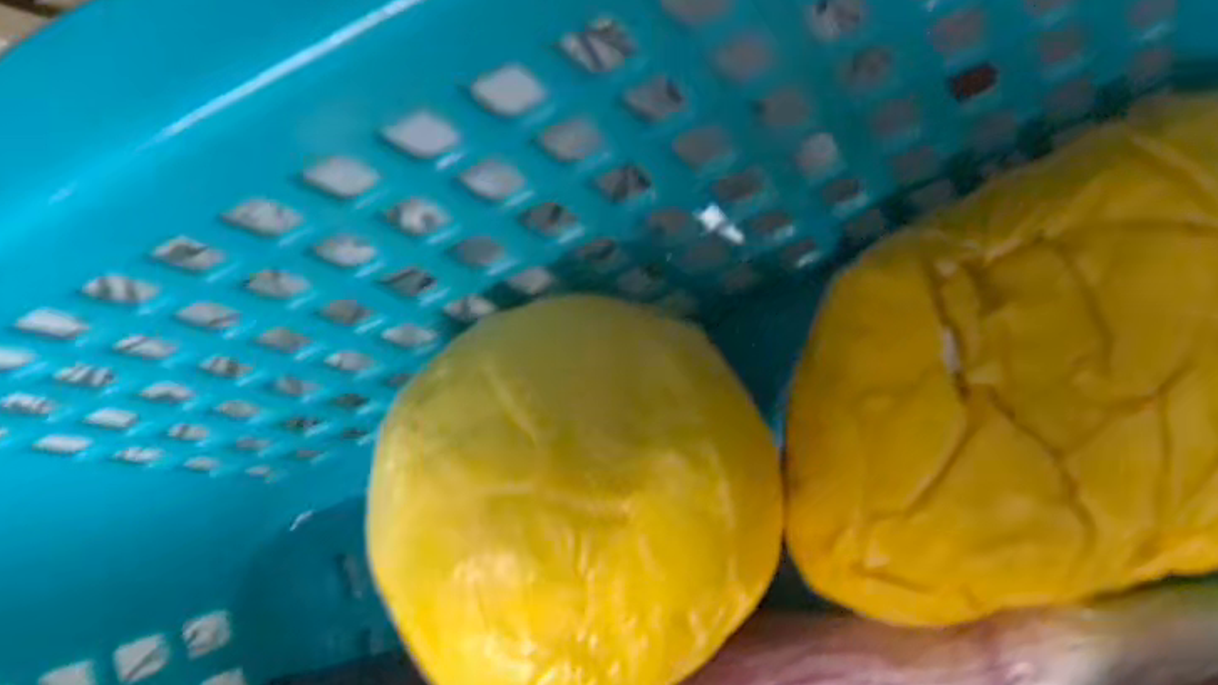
[request] Would a person carrying the small yellow fruit near 572,501 over to the yellow lemon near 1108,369 have to move it toward the right or the left side of the photo?
[reply] right
[request] Fingers open to 5 inches. Is the small yellow fruit near 572,501 too wide for them?
[reply] nope
[request] If someone slid the yellow lemon over to the small yellow fruit near 572,501, would it travel up or down in the frame?
[reply] down
